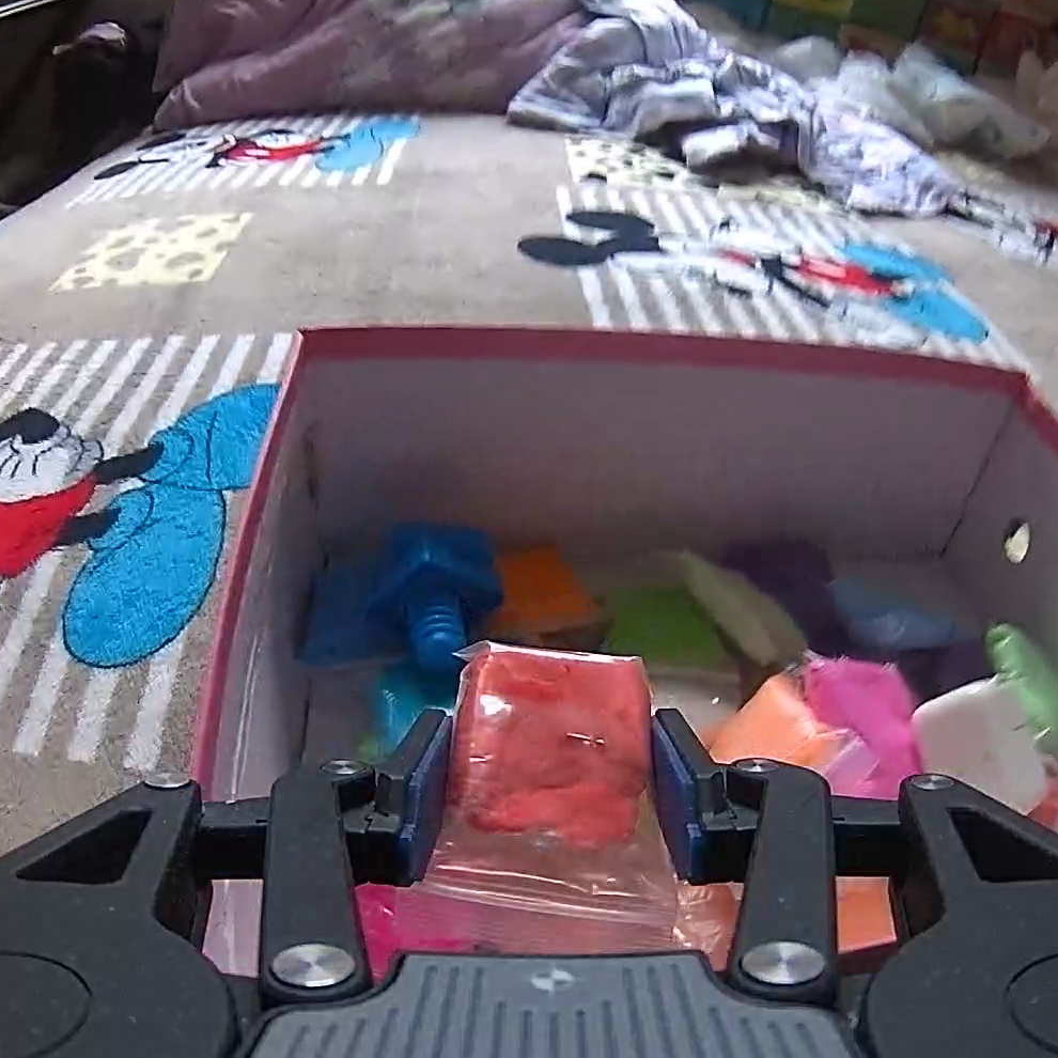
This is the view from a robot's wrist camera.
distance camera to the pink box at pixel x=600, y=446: 29 cm
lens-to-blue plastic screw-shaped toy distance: 24 cm
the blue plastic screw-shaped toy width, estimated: 4 cm
